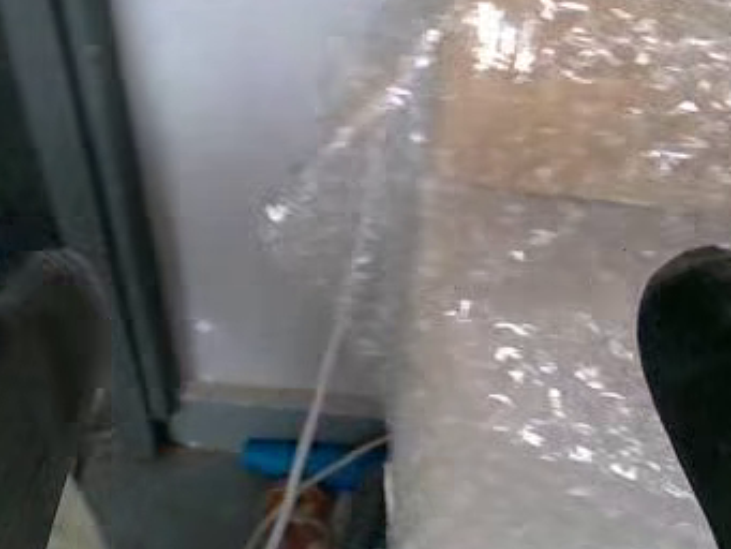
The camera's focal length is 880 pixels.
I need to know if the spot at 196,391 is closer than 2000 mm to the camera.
yes

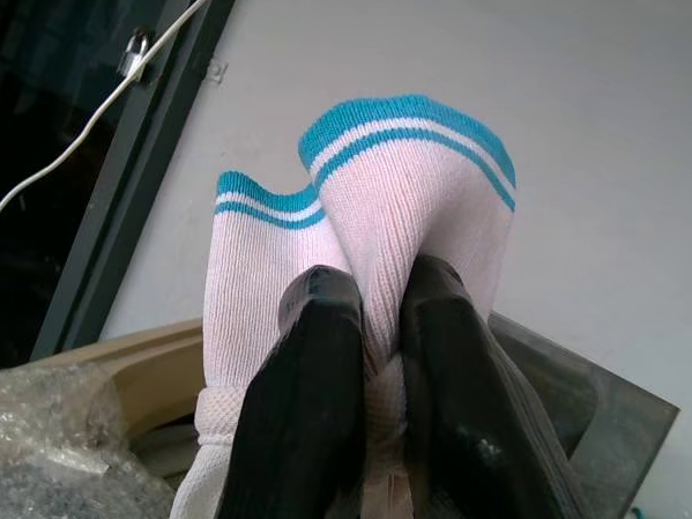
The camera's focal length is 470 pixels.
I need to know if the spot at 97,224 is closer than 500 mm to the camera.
no

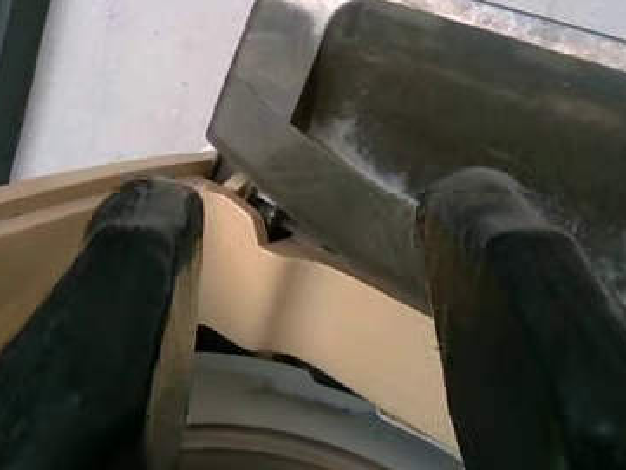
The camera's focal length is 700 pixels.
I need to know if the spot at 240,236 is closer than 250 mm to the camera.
no

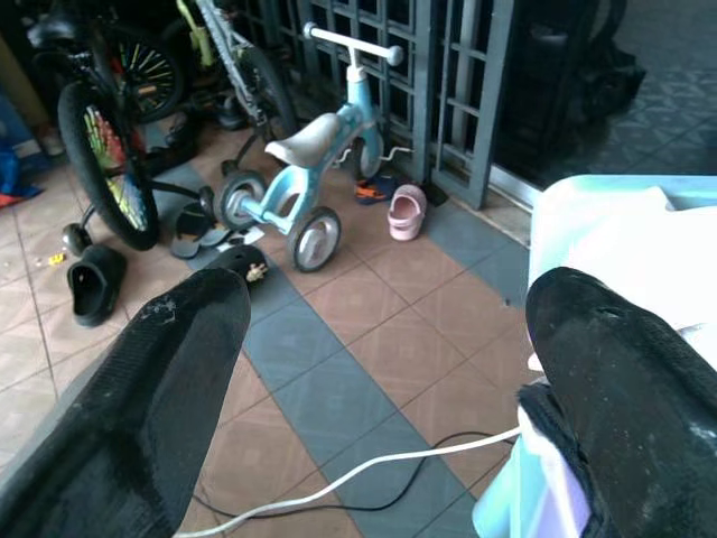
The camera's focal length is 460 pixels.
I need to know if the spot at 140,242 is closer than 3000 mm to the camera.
yes

